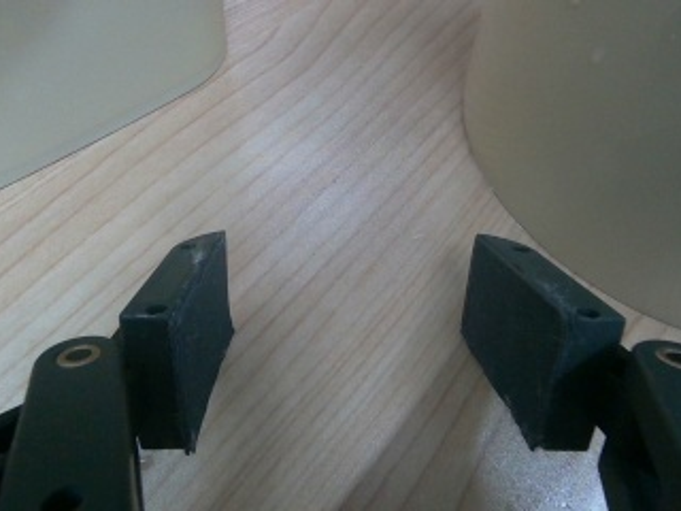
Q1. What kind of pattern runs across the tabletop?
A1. woodgrain

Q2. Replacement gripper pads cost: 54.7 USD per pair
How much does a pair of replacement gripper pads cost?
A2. 54.7 USD

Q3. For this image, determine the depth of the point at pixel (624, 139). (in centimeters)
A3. around 9.5 cm

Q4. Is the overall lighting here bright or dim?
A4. dim

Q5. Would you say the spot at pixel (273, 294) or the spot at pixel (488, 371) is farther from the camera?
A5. the spot at pixel (273, 294)

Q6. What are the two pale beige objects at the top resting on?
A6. a light wooden surface

